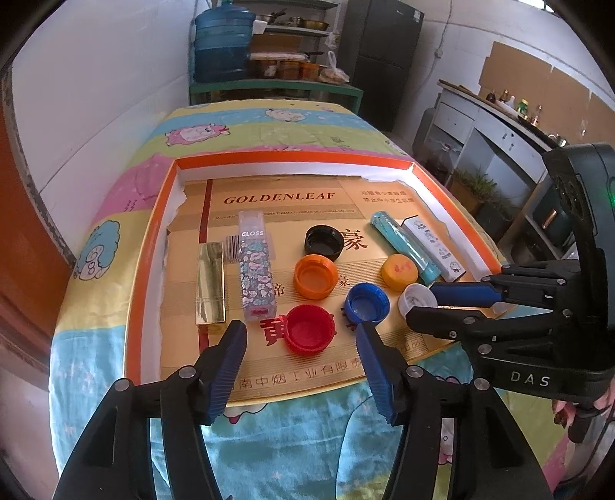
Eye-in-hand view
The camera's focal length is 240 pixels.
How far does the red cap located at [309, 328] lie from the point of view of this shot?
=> approximately 14.5 cm
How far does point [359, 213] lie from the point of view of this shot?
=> approximately 22.8 cm
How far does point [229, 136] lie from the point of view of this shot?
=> approximately 33.6 cm
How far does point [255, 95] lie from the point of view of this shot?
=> approximately 139.2 cm
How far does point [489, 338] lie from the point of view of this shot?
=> approximately 8.7 cm
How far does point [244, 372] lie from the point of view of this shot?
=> approximately 12.5 cm
